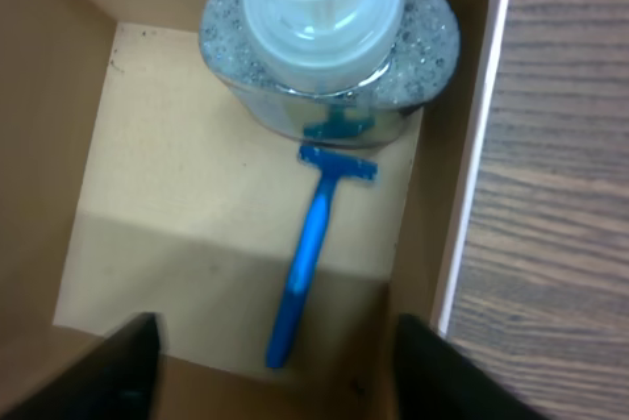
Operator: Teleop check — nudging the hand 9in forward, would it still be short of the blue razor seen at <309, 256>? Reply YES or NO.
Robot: NO.
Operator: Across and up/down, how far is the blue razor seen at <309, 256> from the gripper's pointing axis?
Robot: The sideways and vertical offset from the gripper's axis to the blue razor seen at <309, 256> is 0.8in to the right and 2.0in down.
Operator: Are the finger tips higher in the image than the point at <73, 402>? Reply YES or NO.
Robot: YES.
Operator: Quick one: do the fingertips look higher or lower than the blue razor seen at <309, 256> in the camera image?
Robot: In the camera image, the fingertips appear lower than the blue razor seen at <309, 256>.
